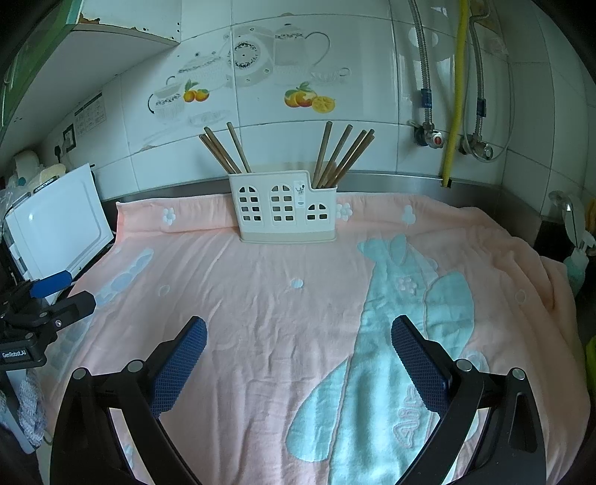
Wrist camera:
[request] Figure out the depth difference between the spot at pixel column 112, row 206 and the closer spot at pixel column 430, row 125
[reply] 0.177 m
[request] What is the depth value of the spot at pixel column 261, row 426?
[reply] 0.175 m
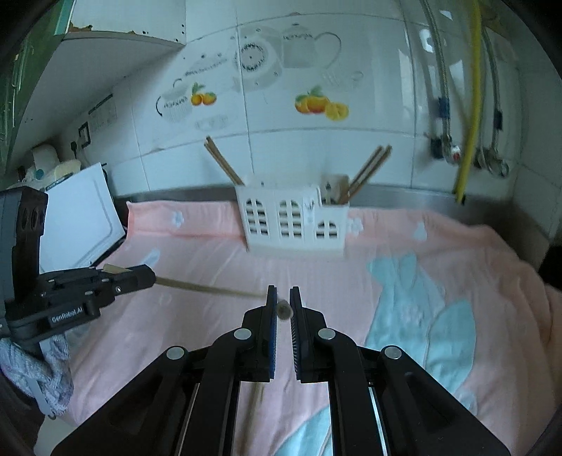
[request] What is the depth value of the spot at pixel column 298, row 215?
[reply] 0.355 m
